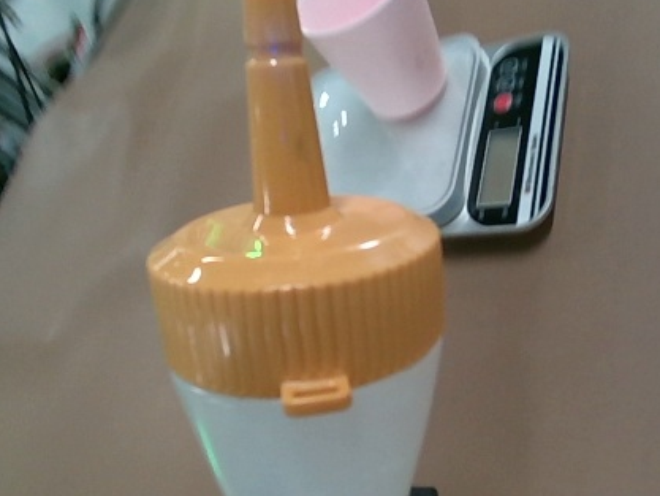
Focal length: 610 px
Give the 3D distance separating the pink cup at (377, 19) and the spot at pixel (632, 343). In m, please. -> 0.216 meters.
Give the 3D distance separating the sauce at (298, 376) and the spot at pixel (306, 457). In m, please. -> 0.016 meters.
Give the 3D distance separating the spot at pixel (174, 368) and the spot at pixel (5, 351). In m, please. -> 0.593 meters.
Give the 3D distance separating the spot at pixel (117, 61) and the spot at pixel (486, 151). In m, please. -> 0.584 meters.
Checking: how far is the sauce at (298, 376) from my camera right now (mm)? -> 94 millimeters.
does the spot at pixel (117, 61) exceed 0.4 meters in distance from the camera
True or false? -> True.
